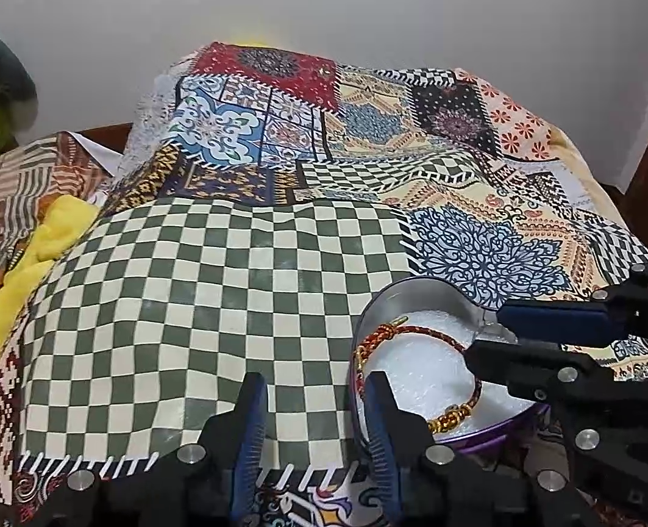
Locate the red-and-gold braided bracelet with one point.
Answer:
(413, 366)

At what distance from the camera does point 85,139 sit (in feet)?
2.29

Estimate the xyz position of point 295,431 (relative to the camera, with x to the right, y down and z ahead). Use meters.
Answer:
(-0.013, 0.079, 0.164)

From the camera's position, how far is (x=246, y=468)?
0.263 ft

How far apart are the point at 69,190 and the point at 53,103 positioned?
85.8cm

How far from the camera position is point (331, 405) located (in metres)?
0.18

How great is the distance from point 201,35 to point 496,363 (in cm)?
138.7

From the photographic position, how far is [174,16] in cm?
102.7

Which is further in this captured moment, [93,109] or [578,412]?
[93,109]

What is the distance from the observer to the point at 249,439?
3.54 inches

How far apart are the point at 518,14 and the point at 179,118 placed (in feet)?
4.82

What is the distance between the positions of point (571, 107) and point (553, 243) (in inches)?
67.99

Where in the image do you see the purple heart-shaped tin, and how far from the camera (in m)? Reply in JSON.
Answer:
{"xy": [492, 433], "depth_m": 0.122}

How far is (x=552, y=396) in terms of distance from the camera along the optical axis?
10.0cm

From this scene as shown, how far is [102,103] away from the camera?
1190 mm

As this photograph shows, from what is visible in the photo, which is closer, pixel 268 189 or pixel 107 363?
pixel 107 363

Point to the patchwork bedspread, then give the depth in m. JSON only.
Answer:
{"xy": [219, 298], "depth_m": 0.204}

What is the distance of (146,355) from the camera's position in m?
0.17

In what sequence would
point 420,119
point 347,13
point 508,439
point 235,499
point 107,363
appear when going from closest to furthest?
1. point 235,499
2. point 508,439
3. point 107,363
4. point 420,119
5. point 347,13

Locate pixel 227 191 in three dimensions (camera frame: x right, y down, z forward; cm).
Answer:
(-7.8, -5.9, 29.4)
